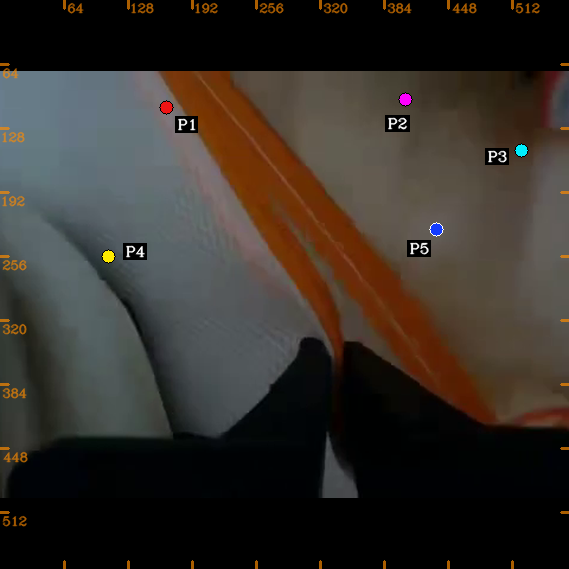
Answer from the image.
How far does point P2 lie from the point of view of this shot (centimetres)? 14.7 cm
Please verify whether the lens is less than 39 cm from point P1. yes
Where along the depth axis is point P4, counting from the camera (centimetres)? 18.3 cm
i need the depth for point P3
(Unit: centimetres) 13.7 cm
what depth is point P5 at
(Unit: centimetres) 14.4 cm
